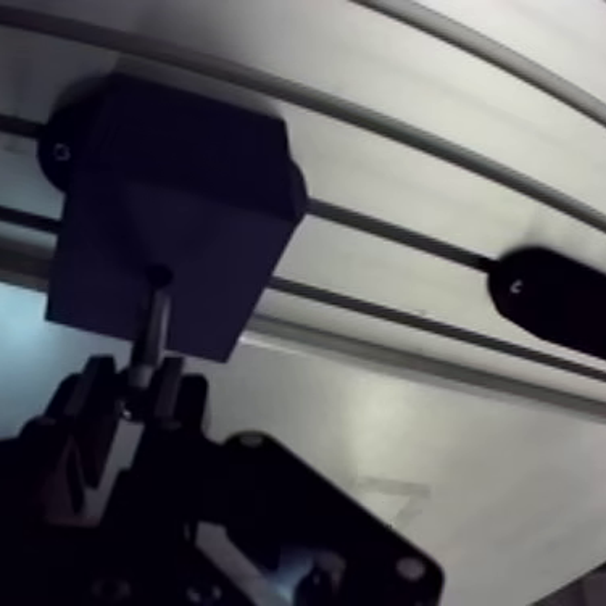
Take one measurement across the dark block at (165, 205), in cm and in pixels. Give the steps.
Physical span ~ 9.7 cm
Edge pixels: (132, 339), (193, 95)
Apparent span = sqrt((193 - 132)**2 + (339 - 95)**2) = 252 px
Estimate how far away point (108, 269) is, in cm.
21.1
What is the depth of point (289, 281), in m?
0.318
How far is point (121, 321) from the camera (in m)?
0.228
